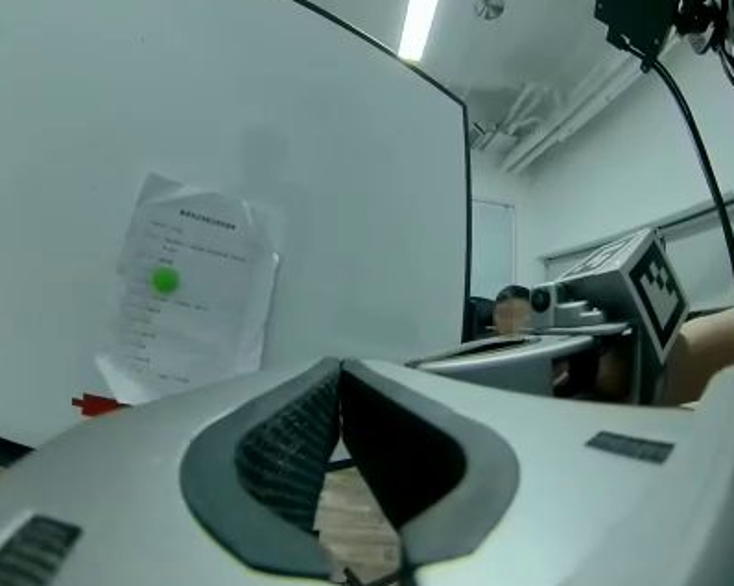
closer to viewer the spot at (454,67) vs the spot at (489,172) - the spot at (454,67)
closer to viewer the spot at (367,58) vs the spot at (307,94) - the spot at (307,94)
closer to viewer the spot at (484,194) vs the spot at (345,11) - the spot at (345,11)
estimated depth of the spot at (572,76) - 1.91 m
